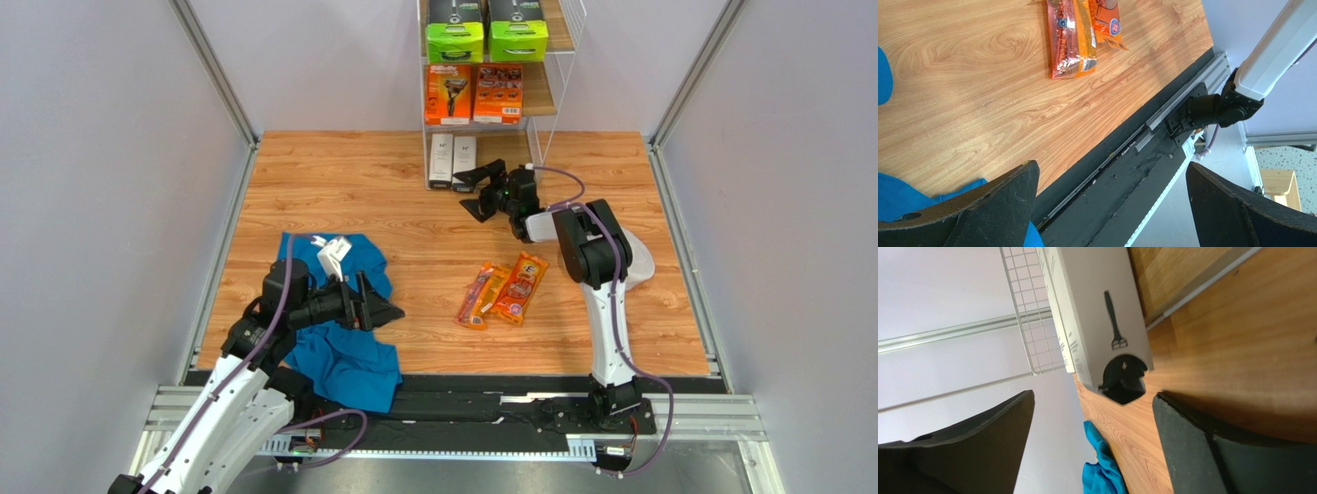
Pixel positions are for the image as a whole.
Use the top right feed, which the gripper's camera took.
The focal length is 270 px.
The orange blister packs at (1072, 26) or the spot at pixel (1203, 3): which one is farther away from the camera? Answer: the spot at pixel (1203, 3)
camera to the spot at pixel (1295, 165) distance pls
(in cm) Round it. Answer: 208 cm
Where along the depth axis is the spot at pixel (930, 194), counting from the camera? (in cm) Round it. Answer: 24 cm
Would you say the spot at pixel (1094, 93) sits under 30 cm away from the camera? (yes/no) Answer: no
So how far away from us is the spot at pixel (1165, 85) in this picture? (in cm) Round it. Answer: 52 cm
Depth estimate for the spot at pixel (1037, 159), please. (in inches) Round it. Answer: 12 in
